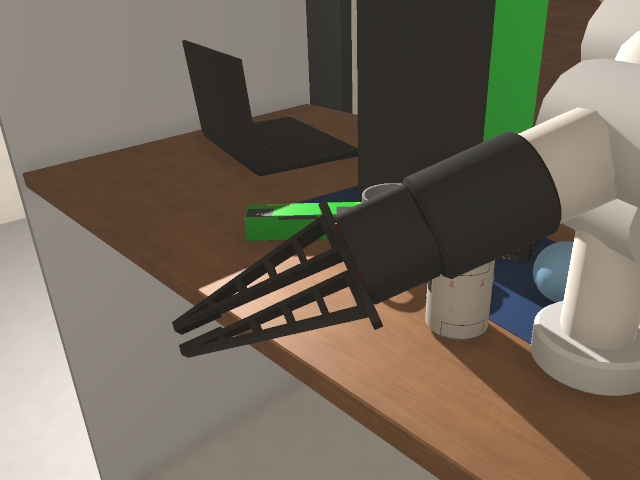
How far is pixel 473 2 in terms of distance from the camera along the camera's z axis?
73.9 cm

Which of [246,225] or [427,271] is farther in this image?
[246,225]

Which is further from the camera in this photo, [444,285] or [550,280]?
[550,280]

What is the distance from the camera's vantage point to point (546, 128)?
34.9cm

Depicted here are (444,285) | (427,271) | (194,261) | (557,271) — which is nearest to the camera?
(427,271)

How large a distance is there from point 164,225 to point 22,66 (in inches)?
18.19

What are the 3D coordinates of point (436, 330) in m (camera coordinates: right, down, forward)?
(0.116, 0.090, 0.577)

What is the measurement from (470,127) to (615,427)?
46.3cm

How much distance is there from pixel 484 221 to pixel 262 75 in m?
1.163

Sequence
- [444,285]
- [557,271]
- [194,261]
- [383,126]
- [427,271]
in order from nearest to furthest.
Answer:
[427,271], [444,285], [557,271], [194,261], [383,126]

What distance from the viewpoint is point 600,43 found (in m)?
0.431

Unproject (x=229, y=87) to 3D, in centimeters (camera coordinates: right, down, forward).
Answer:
(-15.8, -26.6, 101.0)

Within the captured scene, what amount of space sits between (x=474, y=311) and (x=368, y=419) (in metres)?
0.147

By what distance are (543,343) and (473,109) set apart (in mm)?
392

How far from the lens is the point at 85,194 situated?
3.224 feet

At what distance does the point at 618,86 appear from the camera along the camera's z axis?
34.0cm

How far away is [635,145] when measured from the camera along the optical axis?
0.319 metres

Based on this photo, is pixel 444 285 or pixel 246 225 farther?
pixel 246 225

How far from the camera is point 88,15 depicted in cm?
109.3

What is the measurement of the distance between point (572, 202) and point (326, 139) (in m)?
0.870

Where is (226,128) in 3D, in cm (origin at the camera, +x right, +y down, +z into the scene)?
(-17.8, -21.3, 110.5)

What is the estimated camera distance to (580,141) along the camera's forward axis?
336 mm

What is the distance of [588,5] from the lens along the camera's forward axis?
1709 mm
